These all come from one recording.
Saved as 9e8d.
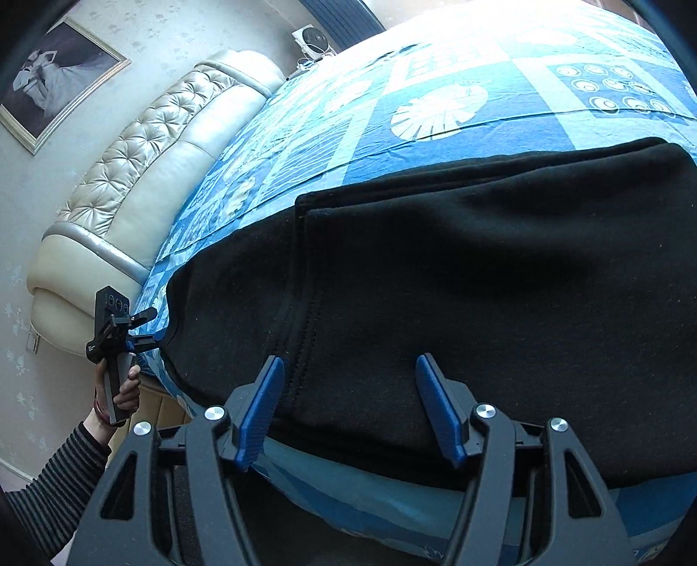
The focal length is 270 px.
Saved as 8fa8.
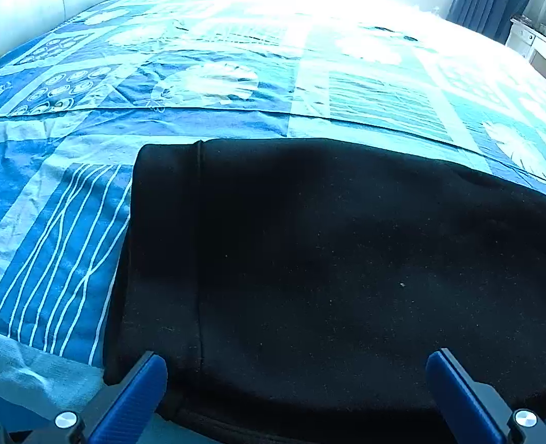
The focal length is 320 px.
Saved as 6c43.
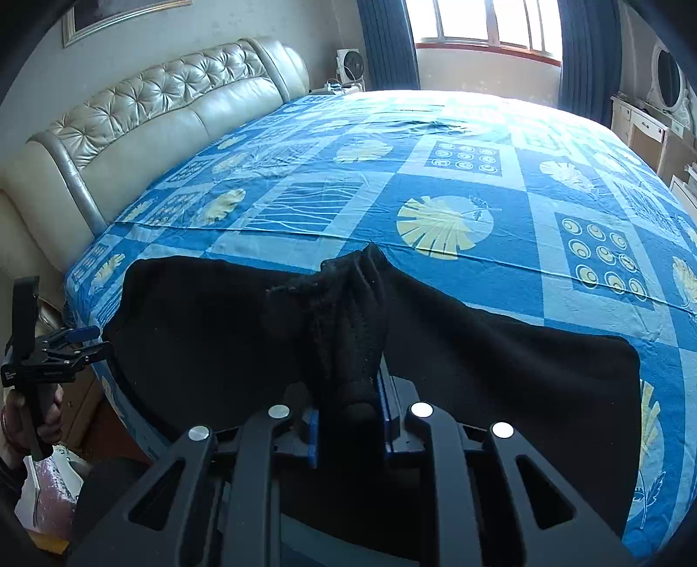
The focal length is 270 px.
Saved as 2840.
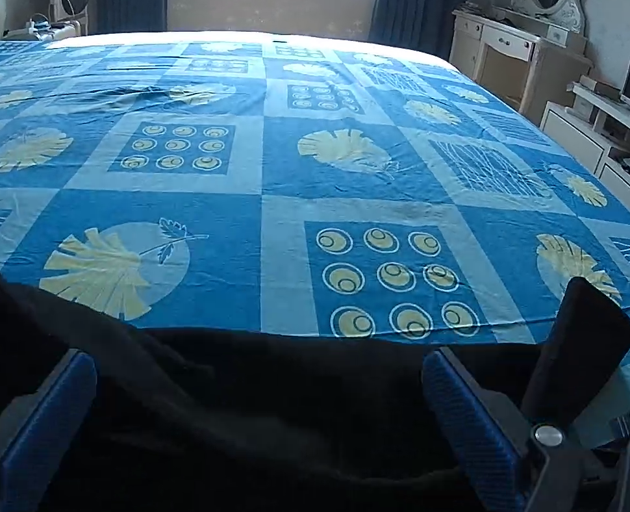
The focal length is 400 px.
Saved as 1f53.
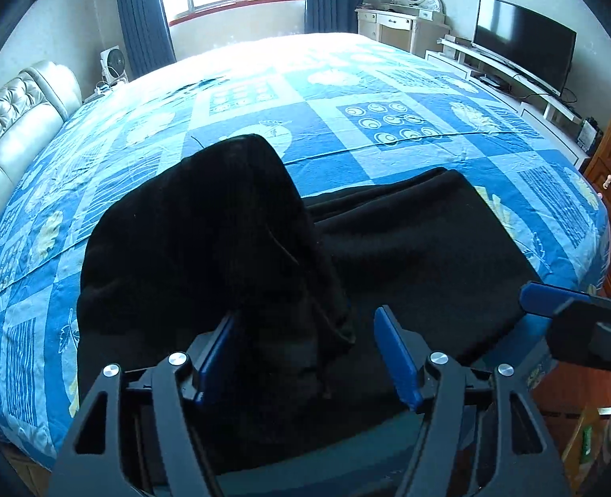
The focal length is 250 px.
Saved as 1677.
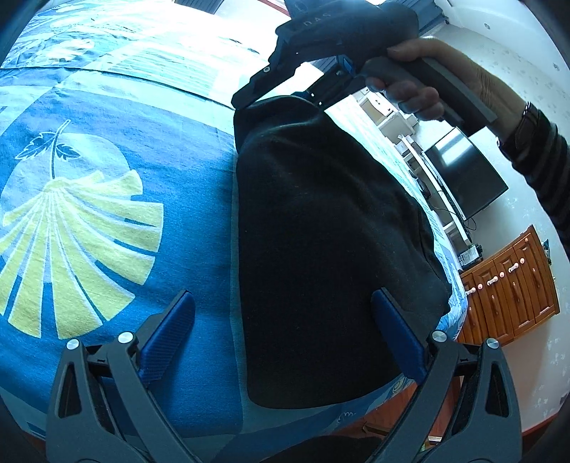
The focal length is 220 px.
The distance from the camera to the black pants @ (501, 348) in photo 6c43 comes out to 15.4 centimeters.
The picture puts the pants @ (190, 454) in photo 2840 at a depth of 15.5 centimeters.
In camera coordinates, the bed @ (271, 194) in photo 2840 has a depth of 40.5 centimeters.
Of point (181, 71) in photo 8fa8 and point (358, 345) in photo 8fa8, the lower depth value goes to point (358, 345) in photo 8fa8.
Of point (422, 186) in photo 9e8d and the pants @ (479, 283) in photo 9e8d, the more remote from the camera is point (422, 186) in photo 9e8d.
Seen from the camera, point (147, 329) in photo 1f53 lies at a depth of 13.4 centimeters.
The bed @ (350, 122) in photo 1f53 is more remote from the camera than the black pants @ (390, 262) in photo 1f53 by 17.4 centimeters.
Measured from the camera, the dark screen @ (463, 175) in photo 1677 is 134.5 centimeters away.
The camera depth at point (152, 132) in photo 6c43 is 69.5 centimeters.
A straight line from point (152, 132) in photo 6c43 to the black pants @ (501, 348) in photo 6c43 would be 125.3 centimeters long.
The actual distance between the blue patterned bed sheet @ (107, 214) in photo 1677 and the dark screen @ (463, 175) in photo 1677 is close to 209.4 centimeters.
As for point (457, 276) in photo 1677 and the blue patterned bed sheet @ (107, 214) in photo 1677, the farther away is point (457, 276) in photo 1677.
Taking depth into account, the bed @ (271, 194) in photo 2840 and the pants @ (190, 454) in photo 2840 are 29.3 centimeters apart.
